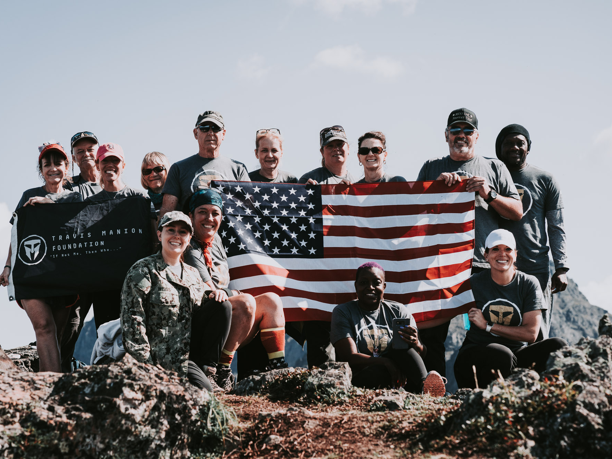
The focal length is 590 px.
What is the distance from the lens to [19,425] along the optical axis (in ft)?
12.5

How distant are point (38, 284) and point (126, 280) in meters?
2.41

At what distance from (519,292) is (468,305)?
1.61 m

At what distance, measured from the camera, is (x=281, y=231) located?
27.9 feet

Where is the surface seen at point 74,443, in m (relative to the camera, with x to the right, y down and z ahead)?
(-1.48, 1.37, 3.77)

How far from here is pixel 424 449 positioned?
387 centimetres

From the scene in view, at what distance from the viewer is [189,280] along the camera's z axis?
239 inches

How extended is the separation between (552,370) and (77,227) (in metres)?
5.94

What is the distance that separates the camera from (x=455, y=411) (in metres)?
4.08

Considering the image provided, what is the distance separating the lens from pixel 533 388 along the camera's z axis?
12.9 ft

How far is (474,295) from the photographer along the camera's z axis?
693 cm

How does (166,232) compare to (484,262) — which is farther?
(484,262)

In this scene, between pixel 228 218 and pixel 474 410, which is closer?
pixel 474 410

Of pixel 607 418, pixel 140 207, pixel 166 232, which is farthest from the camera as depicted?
pixel 140 207

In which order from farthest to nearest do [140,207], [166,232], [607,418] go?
[140,207]
[166,232]
[607,418]

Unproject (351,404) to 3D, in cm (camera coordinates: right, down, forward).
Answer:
(41, 158, 532)

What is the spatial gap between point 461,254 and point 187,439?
544 centimetres

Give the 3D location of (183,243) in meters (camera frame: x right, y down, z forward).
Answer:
(-1.27, 0.15, 6.07)

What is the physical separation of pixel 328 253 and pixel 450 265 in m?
1.77

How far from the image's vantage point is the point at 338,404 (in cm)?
537

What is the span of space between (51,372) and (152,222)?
2886 millimetres

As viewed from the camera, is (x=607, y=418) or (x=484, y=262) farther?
(x=484, y=262)

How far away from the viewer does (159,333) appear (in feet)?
18.7
